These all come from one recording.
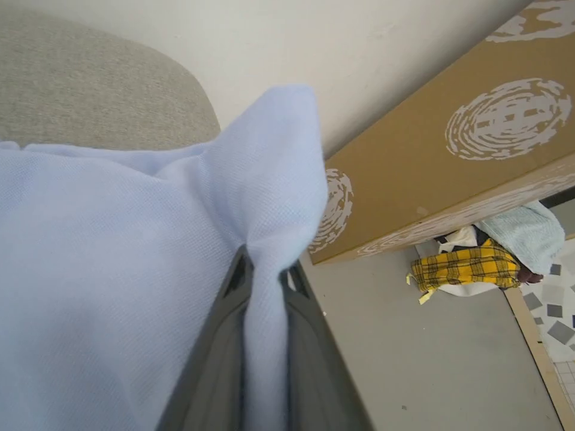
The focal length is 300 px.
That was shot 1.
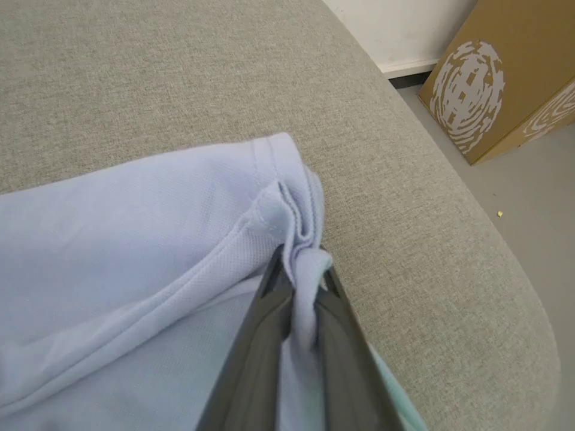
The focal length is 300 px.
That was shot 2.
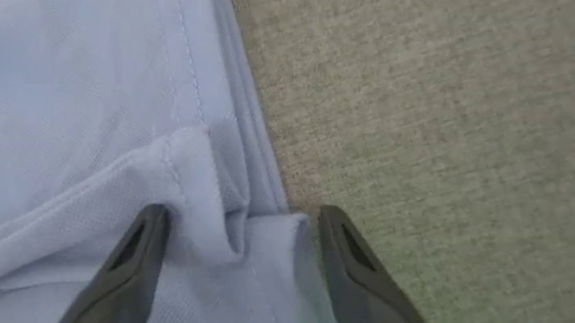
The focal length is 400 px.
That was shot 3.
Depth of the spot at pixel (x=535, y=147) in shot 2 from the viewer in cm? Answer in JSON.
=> {"answer_cm": 70.5}
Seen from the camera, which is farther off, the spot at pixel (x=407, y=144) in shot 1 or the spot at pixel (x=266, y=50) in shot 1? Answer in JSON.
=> {"answer": "spot at pixel (x=407, y=144) in shot 1"}
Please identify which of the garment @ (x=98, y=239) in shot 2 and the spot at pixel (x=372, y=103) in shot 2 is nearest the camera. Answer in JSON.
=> {"answer": "garment @ (x=98, y=239) in shot 2"}
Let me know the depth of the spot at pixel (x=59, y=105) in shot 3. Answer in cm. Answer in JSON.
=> {"answer_cm": 11.7}
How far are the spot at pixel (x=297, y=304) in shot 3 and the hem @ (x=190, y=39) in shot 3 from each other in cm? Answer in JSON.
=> {"answer_cm": 7.9}
